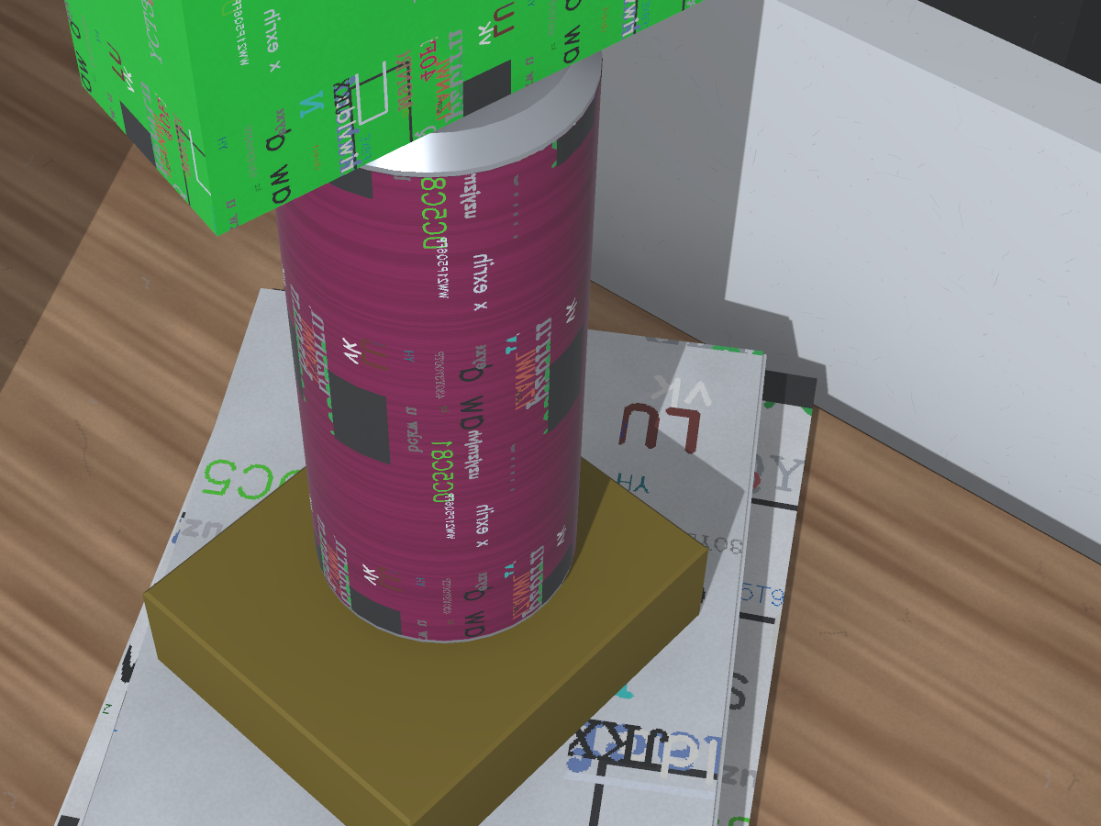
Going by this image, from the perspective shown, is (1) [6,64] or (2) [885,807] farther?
(1) [6,64]

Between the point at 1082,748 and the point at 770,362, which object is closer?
the point at 1082,748

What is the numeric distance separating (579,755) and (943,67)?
169 millimetres

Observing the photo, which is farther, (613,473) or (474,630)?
(613,473)

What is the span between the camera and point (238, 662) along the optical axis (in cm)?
38.7

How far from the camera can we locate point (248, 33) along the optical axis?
25.2 cm

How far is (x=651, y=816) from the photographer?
15.61 inches

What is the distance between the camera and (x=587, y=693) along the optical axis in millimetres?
400

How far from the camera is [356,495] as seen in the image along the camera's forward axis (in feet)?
1.169

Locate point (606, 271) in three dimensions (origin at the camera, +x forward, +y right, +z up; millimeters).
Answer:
(552, 16, 40)

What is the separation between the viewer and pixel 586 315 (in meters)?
0.344

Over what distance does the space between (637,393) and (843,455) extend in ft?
0.213

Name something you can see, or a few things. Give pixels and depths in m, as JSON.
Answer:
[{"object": "can", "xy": [450, 362], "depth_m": 0.322}]

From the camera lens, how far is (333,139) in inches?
10.82

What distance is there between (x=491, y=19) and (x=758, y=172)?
217 millimetres

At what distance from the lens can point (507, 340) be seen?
1.056 ft

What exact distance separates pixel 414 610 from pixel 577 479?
0.040 meters

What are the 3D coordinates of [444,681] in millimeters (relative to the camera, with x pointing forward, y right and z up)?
(385, -21, -52)
